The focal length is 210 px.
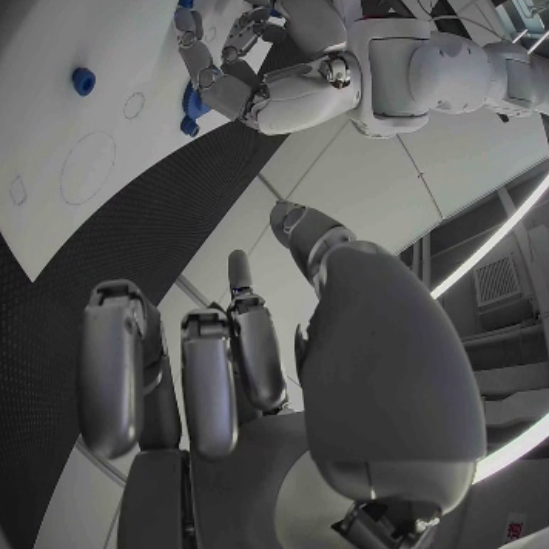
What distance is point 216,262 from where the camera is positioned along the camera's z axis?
144.4 centimetres

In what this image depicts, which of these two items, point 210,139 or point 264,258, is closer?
point 210,139

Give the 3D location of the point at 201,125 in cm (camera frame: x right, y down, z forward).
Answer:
(-11.6, -18.5, 28.8)

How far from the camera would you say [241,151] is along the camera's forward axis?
1.909 feet

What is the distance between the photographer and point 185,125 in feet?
0.77

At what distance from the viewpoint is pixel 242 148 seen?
57.9cm

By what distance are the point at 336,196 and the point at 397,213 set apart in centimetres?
46.5

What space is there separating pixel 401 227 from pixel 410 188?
0.24 metres

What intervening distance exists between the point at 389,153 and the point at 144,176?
152.9 centimetres

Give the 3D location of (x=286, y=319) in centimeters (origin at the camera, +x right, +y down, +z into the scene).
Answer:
(8.7, 27.7, 157.3)

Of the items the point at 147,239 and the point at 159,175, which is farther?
the point at 147,239

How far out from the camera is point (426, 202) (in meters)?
1.26

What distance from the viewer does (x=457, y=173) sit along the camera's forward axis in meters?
1.09

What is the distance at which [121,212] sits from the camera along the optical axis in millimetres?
237

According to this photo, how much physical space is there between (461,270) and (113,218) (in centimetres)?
210.6

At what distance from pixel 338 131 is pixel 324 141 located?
115mm

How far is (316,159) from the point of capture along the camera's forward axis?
1451 millimetres

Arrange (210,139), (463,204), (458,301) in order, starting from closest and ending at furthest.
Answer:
(210,139), (463,204), (458,301)

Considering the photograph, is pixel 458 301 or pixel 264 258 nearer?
pixel 264 258

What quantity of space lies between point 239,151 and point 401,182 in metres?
1.26

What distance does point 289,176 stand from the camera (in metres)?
1.55

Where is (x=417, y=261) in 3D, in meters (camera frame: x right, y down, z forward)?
(2.218, -0.199, 2.790)

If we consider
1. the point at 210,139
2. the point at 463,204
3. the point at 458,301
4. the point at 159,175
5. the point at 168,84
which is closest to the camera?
the point at 168,84
